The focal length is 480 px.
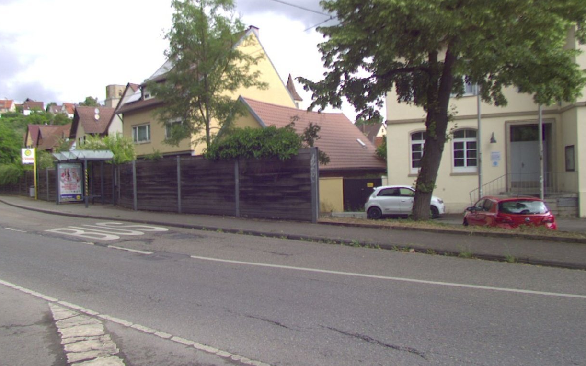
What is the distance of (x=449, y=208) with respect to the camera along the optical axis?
2490 centimetres

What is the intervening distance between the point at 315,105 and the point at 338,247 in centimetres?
573

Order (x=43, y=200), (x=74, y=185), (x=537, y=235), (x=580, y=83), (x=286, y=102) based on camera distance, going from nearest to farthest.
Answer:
(x=537, y=235)
(x=580, y=83)
(x=74, y=185)
(x=43, y=200)
(x=286, y=102)

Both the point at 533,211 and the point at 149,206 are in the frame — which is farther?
the point at 149,206

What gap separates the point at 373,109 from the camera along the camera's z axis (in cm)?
1683

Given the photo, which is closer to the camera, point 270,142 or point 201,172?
point 270,142

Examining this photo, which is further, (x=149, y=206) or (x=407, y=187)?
(x=407, y=187)

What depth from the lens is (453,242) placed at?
32.6 feet

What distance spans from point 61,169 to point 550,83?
2234 centimetres

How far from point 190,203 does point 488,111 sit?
1562 cm

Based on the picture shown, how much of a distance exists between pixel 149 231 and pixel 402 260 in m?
7.70

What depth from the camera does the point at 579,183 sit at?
21.5 metres

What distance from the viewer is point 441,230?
1133 cm

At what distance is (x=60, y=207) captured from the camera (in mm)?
23597

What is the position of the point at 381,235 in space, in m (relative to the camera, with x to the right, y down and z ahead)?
(1.91, 1.13, 10.88)

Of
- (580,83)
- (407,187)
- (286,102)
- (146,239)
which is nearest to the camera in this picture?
(146,239)

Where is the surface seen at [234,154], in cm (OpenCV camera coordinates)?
(-187, -89, 1501)

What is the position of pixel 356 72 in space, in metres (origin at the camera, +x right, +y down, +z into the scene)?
(1.98, -3.46, 15.70)

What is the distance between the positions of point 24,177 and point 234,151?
92.9ft

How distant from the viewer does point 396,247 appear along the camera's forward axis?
9740mm

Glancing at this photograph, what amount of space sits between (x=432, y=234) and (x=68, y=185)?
20.7 meters

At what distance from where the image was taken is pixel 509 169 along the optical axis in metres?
24.2

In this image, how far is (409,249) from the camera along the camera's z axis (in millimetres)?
9522
